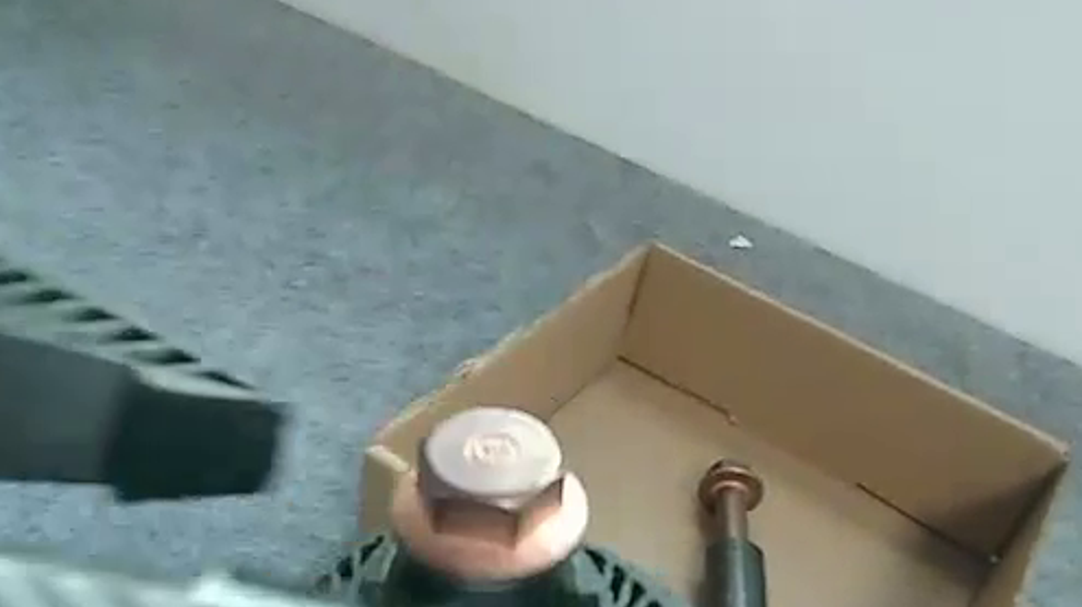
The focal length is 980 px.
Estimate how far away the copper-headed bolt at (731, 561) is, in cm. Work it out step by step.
Actual span ≈ 1.7 cm
Edges: (708, 562), (764, 560)
Span in pixels = √((764 - 708)² + (562 - 560)²) = 56 px
Depth = focal length × actual span / span in pixels = 980 × 1.7 / 56 = 29.8 cm
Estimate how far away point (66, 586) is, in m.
0.075
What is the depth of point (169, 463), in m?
0.118
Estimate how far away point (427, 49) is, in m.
0.563
